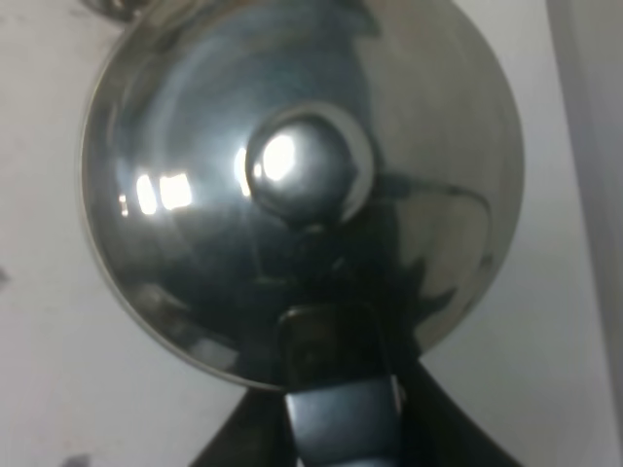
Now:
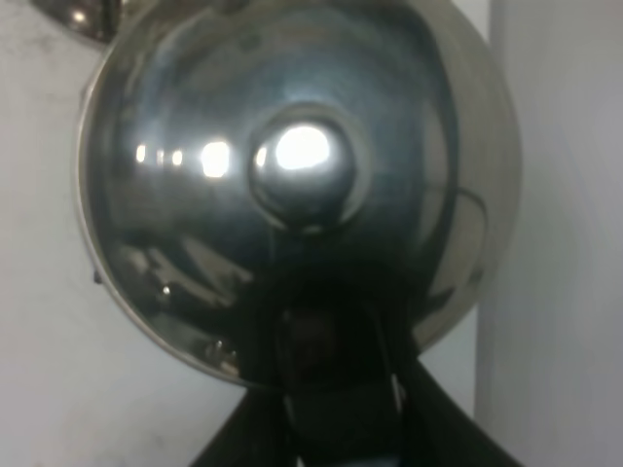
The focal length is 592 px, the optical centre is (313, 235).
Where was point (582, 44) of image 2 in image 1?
out of view
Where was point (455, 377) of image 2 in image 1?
[573, 271]
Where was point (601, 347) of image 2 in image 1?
out of view
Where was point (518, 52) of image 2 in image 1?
out of view
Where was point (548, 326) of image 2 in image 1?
out of view
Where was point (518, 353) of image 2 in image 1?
out of view
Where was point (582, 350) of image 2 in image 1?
out of view
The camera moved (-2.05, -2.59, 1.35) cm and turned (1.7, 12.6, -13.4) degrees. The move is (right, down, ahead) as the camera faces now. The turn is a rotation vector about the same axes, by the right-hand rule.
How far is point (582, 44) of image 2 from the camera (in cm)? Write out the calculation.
Same point in image 1: out of view, so can't triangulate
Estimated depth ≈ 32.7 cm
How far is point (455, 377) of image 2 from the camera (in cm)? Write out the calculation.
Same point in image 1: (573, 271)
Lens distortion: small
Corrected for the turn = (573, 271) rotated by (-1.7, -12.6, 13.4) degrees = (415, 327)
Parallax in y = 327 - 377 = -50 px
Pixels from centre = 327 - 235 = 92 px
Depth = (focal length · move down - pixels from centre · move ahead) / parallax = (592 · (-2.59) - 92 · 1.35) / (-50) = (-1533.28 - 124.2) / (-50) = -1657.48 / (-50) = 33.1 cm
